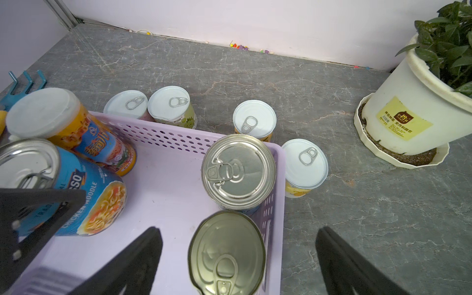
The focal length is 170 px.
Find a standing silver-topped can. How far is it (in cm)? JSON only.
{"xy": [228, 252], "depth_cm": 15.5}
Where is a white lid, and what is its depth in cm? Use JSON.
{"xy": [44, 112], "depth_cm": 18.2}
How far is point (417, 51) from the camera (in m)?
0.23
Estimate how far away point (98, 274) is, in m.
0.06
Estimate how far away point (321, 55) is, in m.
0.44
